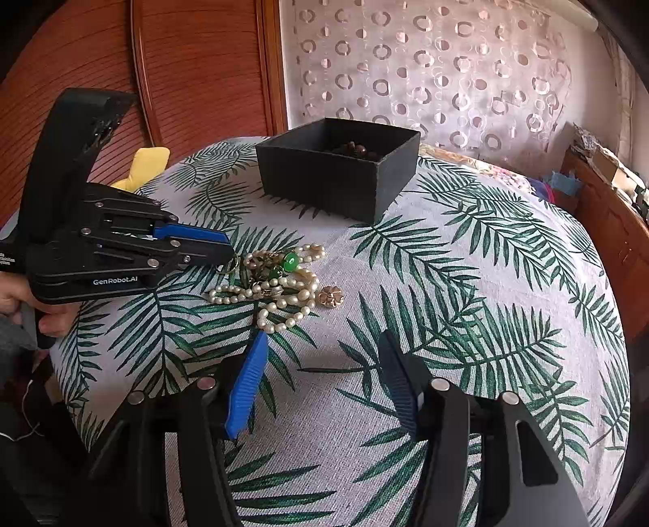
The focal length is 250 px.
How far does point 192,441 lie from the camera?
0.048 meters

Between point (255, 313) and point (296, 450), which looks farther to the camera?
point (255, 313)

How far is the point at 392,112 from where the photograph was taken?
5.528 feet

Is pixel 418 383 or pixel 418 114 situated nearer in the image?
pixel 418 383

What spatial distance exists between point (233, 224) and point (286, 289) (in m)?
0.106

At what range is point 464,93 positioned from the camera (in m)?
1.288

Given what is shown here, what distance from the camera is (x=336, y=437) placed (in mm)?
101

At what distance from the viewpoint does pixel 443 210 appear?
0.223 m

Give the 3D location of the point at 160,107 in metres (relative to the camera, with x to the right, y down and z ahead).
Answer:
(-0.611, -0.622, 0.628)

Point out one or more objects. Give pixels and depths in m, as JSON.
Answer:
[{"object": "leaf-print cloth", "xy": [446, 260], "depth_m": 0.175}]

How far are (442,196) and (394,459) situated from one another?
0.250 m

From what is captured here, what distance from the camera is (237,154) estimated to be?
1.211ft

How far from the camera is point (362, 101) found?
1.723 metres

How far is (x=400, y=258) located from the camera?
0.178 m

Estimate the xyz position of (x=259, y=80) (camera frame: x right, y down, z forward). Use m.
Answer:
(-0.339, -1.027, 1.003)

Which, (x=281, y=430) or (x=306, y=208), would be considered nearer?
(x=281, y=430)

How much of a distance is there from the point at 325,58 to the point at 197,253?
228.0cm

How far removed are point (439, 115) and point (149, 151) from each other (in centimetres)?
195.4
